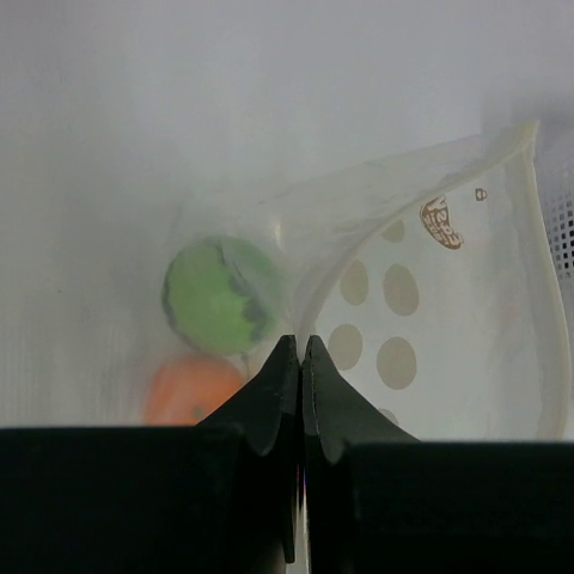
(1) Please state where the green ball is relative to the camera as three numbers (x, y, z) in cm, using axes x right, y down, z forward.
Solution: (-6.4, 0.5, 39.5)
